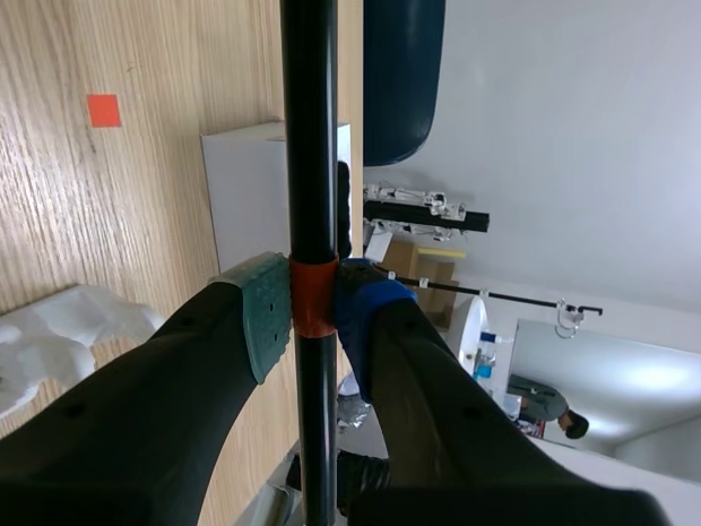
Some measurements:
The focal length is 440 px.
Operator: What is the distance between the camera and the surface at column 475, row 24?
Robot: ~121.9 centimeters
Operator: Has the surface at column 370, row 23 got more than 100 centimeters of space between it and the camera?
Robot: no
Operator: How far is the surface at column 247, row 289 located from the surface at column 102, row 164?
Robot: ~22.6 centimeters
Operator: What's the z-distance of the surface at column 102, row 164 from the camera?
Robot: ~26.8 centimeters
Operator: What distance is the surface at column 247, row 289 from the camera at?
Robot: ~9.5 centimeters
